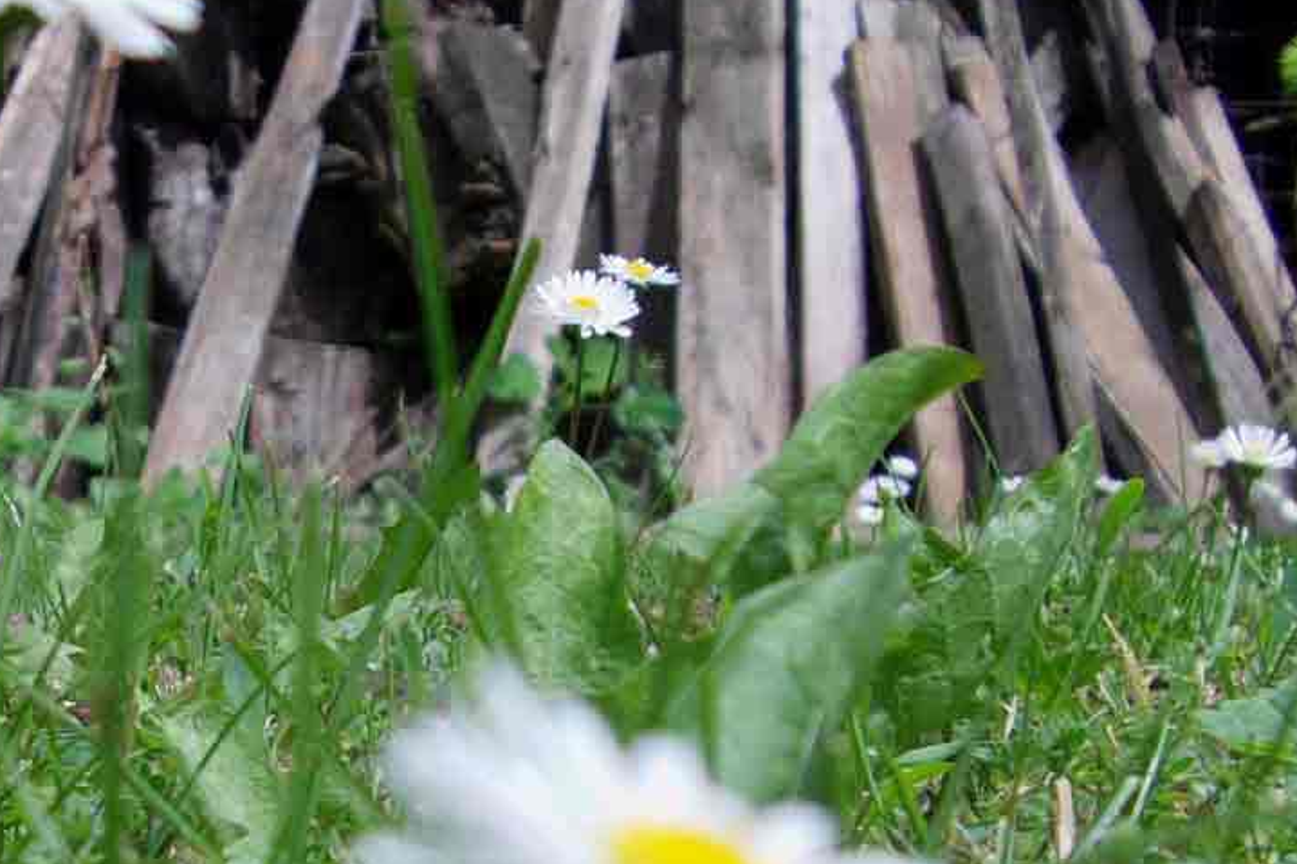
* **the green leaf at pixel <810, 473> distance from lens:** 39 cm
